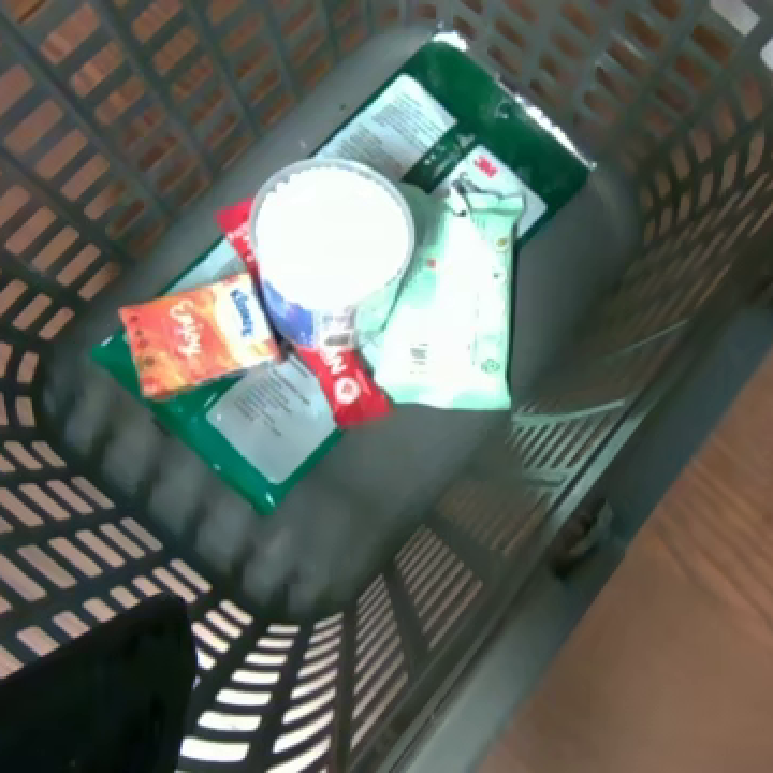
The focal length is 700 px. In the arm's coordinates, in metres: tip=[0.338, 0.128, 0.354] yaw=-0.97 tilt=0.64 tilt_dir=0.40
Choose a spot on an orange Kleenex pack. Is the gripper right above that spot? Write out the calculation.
Orange Kleenex pack: at (198, 333)
Going straight down, the gripper lands at: (407, 537)
Gap right in the image: about -0.119 m
Gap up in the image: about 0.109 m
Image right, in the arm's axes = (cos(yaw), sin(yaw)) = (cos(-0.97), sin(-0.97)) = (0.565, -0.825)
Image up, in the arm's axes = (-sin(yaw), cos(yaw)) = (0.825, 0.565)
Move = gap right * image right + gap up * image up = -0.119 * (0.565, -0.825) + 0.109 * (0.825, 0.565) = (0.023, 0.160) m
New position = tip + move = (0.338, 0.128) + (0.023, 0.160) = (0.361, 0.288) m
Length of the move = sqrt(0.023^2 + 0.160^2) = 0.162 m
Lined up (within 0.02 m)? 0.162 >= 0.02, so no
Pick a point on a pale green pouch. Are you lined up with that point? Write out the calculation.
Pale green pouch: at (436, 357)
Going straight down, the gripper lands at: (407, 537)
Gap right in the image: about 0.013 m
Gap up in the image: about 0.106 m
Image right, in the arm's axes = (cos(yaw), sin(yaw)) = (cos(-0.97), sin(-0.97)) = (0.565, -0.825)
Image up, in the arm's axes = (-sin(yaw), cos(yaw)) = (0.825, 0.565)
Move = gap right * image right + gap up * image up = 0.013 * (0.565, -0.825) + 0.106 * (0.825, 0.565) = (0.095, 0.049) m
New position = tip + move = (0.338, 0.128) + (0.095, 0.049) = (0.433, 0.177) m
Length of the move = sqrt(0.095^2 + 0.049^2) = 0.107 m
Lined up (within 0.02 m)? 0.107 >= 0.02, so no
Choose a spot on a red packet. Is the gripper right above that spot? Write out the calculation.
Red packet: at (361, 404)
Going straight down, the gripper lands at: (407, 537)
Gap right in the image: about -0.029 m
Gap up in the image: about 0.076 m
Image right, in the arm's axes = (cos(yaw), sin(yaw)) = (cos(-0.97), sin(-0.97)) = (0.565, -0.825)
Image up, in the arm's axes = (-sin(yaw), cos(yaw)) = (0.825, 0.565)
Move = gap right * image right + gap up * image up = -0.029 * (0.565, -0.825) + 0.076 * (0.825, 0.565) = (0.046, 0.067) m
New position = tip + move = (0.338, 0.128) + (0.046, 0.067) = (0.384, 0.195) m
Length of the move = sqrt(0.046^2 + 0.067^2) = 0.081 m
Lined up (within 0.02 m)? 0.081 >= 0.02, so no
